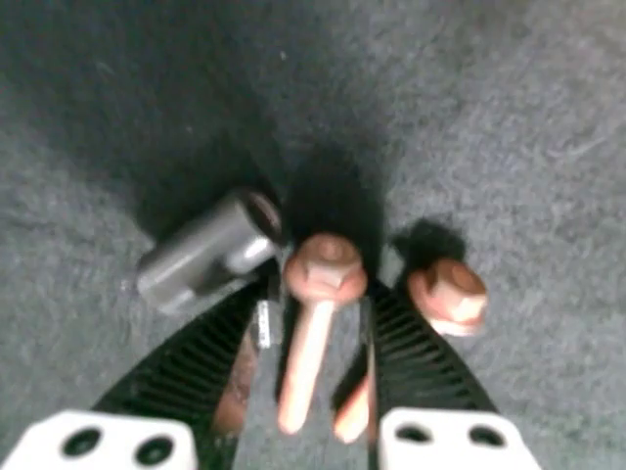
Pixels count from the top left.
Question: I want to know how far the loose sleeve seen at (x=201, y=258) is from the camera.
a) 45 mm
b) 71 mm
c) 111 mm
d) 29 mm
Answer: c

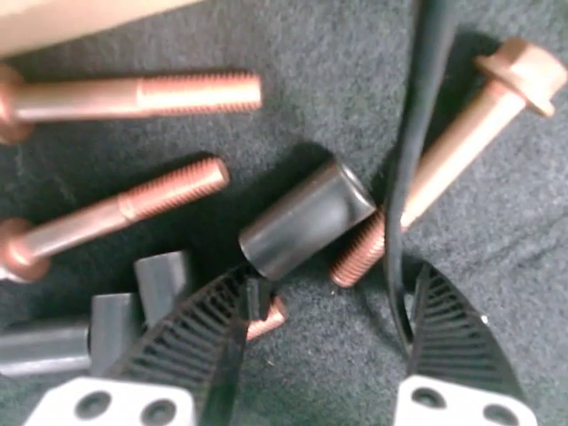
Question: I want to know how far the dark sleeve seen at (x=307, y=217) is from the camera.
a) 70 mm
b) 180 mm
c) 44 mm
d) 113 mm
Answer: d

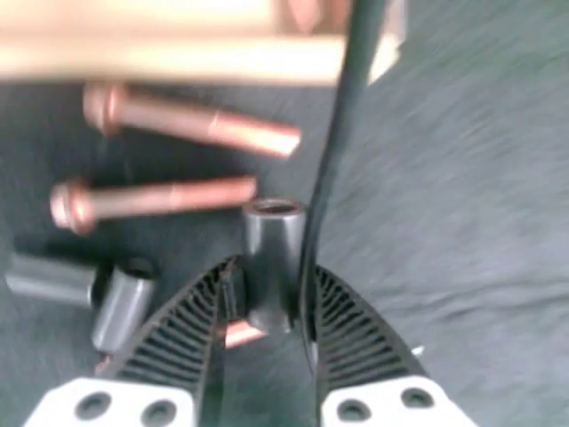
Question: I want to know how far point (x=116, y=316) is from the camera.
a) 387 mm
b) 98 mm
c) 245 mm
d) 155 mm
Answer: d

